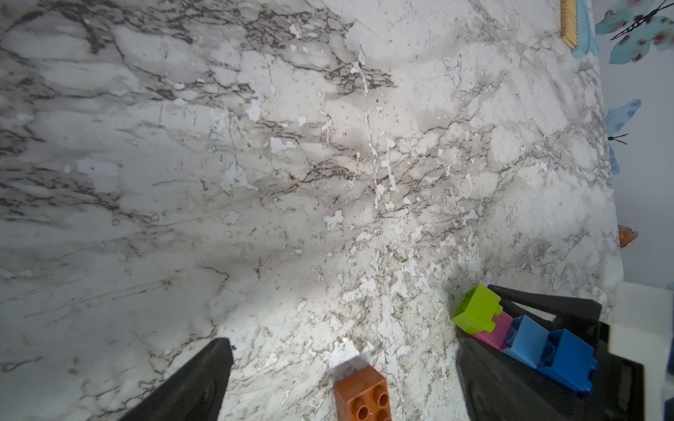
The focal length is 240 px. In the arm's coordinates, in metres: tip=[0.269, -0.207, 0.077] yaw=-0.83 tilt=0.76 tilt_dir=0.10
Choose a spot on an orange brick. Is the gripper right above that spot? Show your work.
Orange brick: pixel (361, 392)
Going straight down, the gripper lands at: (290, 310)
Error right in the image ~ 0.043 m
Error up in the image ~ -0.050 m
Image right, in the arm's axes = (cos(yaw), sin(yaw)) = (cos(-0.83), sin(-0.83)) = (0.675, -0.738)
Image up, in the arm's axes = (-sin(yaw), cos(yaw)) = (0.738, 0.675)
Move = error right * image right + error up * image up = 0.043 * (0.675, -0.738) + (-0.050) * (0.738, 0.675) = (-0.008, -0.065) m
New position = tip + move = (0.269, -0.207) + (-0.008, -0.065) = (0.261, -0.272) m
Distance to move = sqrt((-0.008)**2 + (-0.065)**2) = 0.065 m
Lined up (within 0.02 m)? 0.065 >= 0.02, so no
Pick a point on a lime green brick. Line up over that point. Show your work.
Lime green brick: pixel (481, 306)
Going straight down, the gripper lands at: (290, 310)
Error right in the image ~ 0.153 m
Error up in the image ~ -0.009 m
Image right, in the arm's axes = (cos(yaw), sin(yaw)) = (cos(-0.83), sin(-0.83)) = (0.675, -0.738)
Image up, in the arm's axes = (-sin(yaw), cos(yaw)) = (0.738, 0.675)
Move = error right * image right + error up * image up = 0.153 * (0.675, -0.738) + (-0.009) * (0.738, 0.675) = (0.097, -0.119) m
New position = tip + move = (0.269, -0.207) + (0.097, -0.119) = (0.366, -0.326) m
Distance to move = sqrt(0.097**2 + (-0.119)**2) = 0.154 m
Already lined up (within 0.02 m)? 0.154 >= 0.02, so no
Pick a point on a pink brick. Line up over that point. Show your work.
Pink brick: pixel (495, 339)
Going straight down, the gripper lands at: (290, 310)
Error right in the image ~ 0.161 m
Error up in the image ~ -0.035 m
Image right, in the arm's axes = (cos(yaw), sin(yaw)) = (cos(-0.83), sin(-0.83)) = (0.675, -0.738)
Image up, in the arm's axes = (-sin(yaw), cos(yaw)) = (0.738, 0.675)
Move = error right * image right + error up * image up = 0.161 * (0.675, -0.738) + (-0.035) * (0.738, 0.675) = (0.083, -0.142) m
New position = tip + move = (0.269, -0.207) + (0.083, -0.142) = (0.352, -0.349) m
Distance to move = sqrt(0.083**2 + (-0.142)**2) = 0.164 m
Already lined up (within 0.02 m)? 0.164 >= 0.02, so no
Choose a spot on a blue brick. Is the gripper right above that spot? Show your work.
Blue brick: pixel (527, 335)
Going straight down, the gripper lands at: (290, 310)
Error right in the image ~ 0.171 m
Error up in the image ~ -0.028 m
Image right, in the arm's axes = (cos(yaw), sin(yaw)) = (cos(-0.83), sin(-0.83)) = (0.675, -0.738)
Image up, in the arm's axes = (-sin(yaw), cos(yaw)) = (0.738, 0.675)
Move = error right * image right + error up * image up = 0.171 * (0.675, -0.738) + (-0.028) * (0.738, 0.675) = (0.095, -0.145) m
New position = tip + move = (0.269, -0.207) + (0.095, -0.145) = (0.364, -0.352) m
Distance to move = sqrt(0.095**2 + (-0.145)**2) = 0.173 m
Lined up (within 0.02 m)? 0.173 >= 0.02, so no
